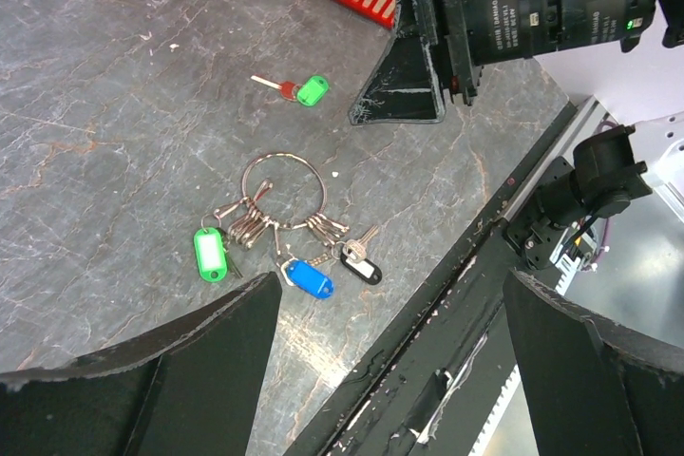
> In the frame, is the green tag at (210,251) right or left of the jaws?
1) left
2) right
1
> Would you say my fingertips are to the right of the blue tag at (308,277)?
1) Yes
2) No
1
